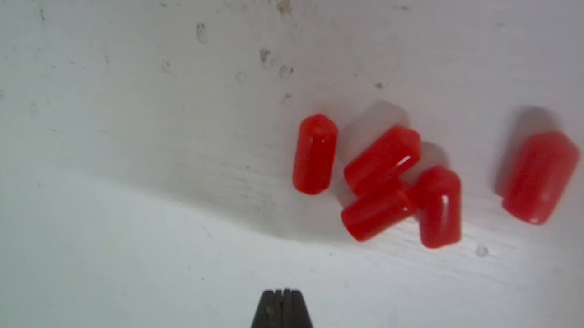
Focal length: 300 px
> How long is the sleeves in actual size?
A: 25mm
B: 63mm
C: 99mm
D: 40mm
A
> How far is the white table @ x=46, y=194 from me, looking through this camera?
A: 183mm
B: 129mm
B
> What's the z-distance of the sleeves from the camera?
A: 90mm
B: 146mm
A
